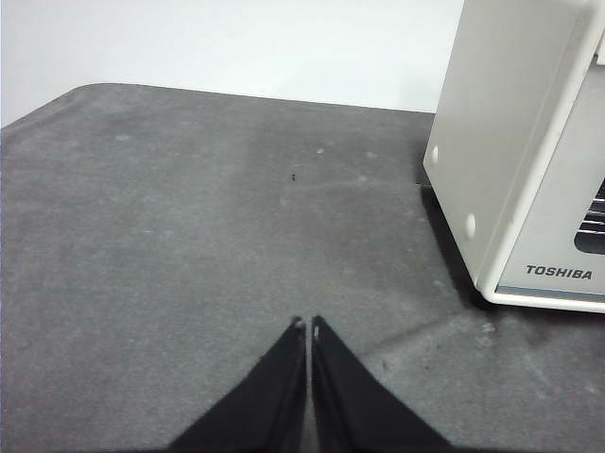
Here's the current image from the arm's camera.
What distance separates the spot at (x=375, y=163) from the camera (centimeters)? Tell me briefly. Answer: The depth of the spot at (x=375, y=163) is 50.8 cm.
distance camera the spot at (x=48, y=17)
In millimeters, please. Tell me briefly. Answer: The spot at (x=48, y=17) appears at a camera distance of 638 mm.
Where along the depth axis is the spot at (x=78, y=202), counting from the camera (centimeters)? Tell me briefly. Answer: The distance from the camera to the spot at (x=78, y=202) is 38.3 cm.
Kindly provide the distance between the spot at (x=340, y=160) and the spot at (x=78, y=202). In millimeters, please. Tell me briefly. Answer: The 3D distance between the spot at (x=340, y=160) and the spot at (x=78, y=202) comes to 278 mm.
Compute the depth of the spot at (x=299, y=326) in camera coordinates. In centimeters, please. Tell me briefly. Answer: The spot at (x=299, y=326) is at a depth of 26.5 cm.
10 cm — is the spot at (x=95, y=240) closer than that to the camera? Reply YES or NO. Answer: NO
